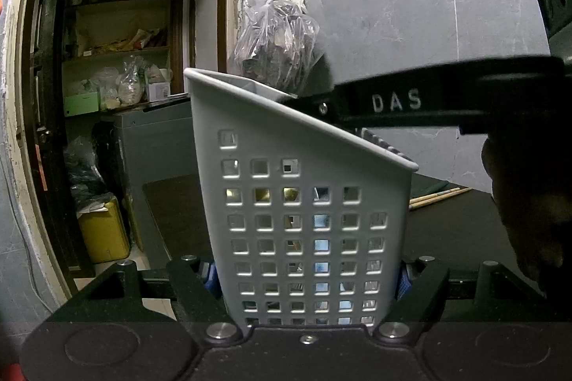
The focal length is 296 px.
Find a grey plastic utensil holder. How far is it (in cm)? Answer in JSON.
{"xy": [302, 187], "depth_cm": 9.6}
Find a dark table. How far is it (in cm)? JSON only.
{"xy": [453, 222], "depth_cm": 36.1}
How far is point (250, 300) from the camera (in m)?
0.107
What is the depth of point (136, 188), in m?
1.088
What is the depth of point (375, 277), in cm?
10.4
